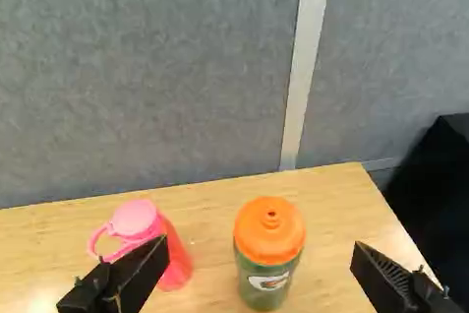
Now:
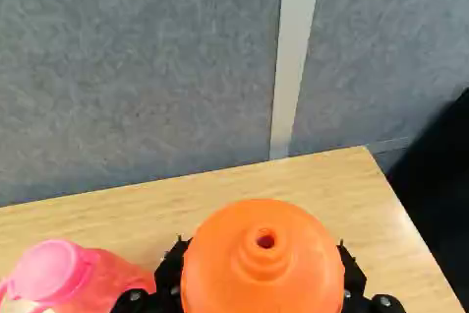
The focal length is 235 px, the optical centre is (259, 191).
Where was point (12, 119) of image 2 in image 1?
[89, 127]
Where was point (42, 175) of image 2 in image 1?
[97, 175]
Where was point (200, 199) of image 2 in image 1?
[223, 198]
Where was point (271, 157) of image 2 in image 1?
[281, 169]
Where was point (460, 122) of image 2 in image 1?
[437, 142]
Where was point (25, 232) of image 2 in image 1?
[79, 220]
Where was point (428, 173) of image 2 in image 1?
[415, 187]
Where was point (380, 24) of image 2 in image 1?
[364, 67]
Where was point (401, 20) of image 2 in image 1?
[380, 64]
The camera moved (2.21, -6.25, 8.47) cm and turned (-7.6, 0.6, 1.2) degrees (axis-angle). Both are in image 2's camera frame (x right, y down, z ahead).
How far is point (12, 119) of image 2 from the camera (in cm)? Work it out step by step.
Match in image 1: (89, 127)
Lens distortion: too large to triangulate
Depth ≈ 29.8 cm
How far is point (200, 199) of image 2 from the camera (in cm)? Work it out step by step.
Match in image 1: (223, 198)
Lens distortion: small
Corrected for the turn = (223, 198) rotated by (7.6, -0.6, -1.2) degrees = (220, 168)
Shift in y = 168 − 199 = -31 px
Pixels from centre = 168 − 191 = -23 px
Depth = (focal length × move down − pixels from centre × move ahead) / shift = (235 × (-6.25) − (-23) × 8.47) / (-31) = (-1468.75 − (-194.81)) / (-31) = -1273.94 / (-31) = 41.1 cm
